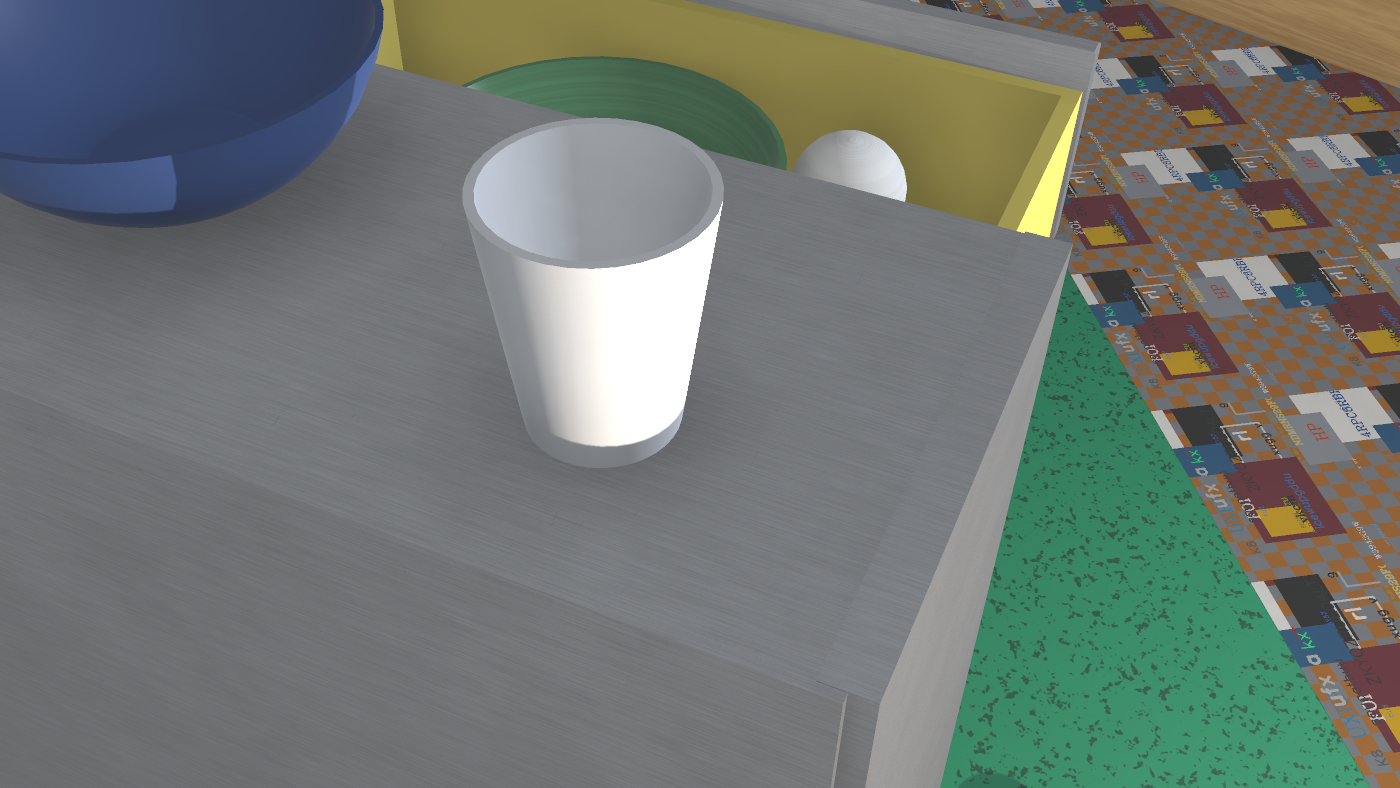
### Q: distance between the cup near (x=596, y=317) and the bowl near (x=172, y=101), in cm?
27.2cm.

### Depth check: which is nearer the camera, pixel (x=1121, y=358) or the cup near (x=596, y=317)?
The cup near (x=596, y=317).

### So how far away from us is pixel (x=524, y=591) in this picture, in cm?
38.4cm.

### What depth would a depth sensor at the camera report for pixel (x=1332, y=546), in cm?
223.0cm.

